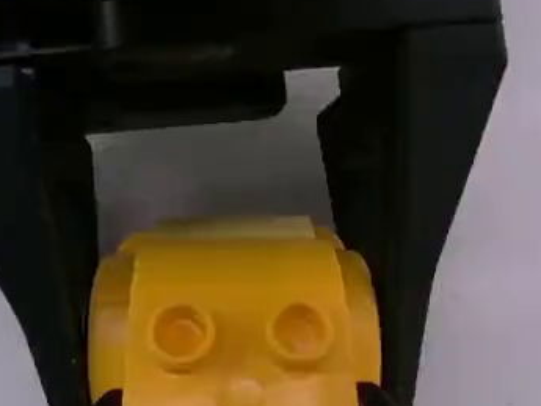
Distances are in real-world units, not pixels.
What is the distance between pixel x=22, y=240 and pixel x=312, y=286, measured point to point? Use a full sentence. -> Measured point to point, pixel x=22, y=240 and pixel x=312, y=286 are 1.9 in apart.
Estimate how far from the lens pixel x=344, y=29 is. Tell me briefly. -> Pixel x=344, y=29 is at a depth of 3.8 in.
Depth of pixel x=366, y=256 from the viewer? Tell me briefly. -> Pixel x=366, y=256 sits 4.9 in from the camera.
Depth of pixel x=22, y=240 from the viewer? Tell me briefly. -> Looking through the camera, pixel x=22, y=240 is about 3.9 in away.
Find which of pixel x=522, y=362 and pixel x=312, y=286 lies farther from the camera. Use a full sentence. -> Of pixel x=522, y=362 and pixel x=312, y=286, the one with the larger depth is pixel x=522, y=362.
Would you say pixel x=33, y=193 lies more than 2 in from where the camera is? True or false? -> true
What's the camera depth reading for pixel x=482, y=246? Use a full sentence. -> From where the picture was taken, pixel x=482, y=246 is about 6.3 in away.
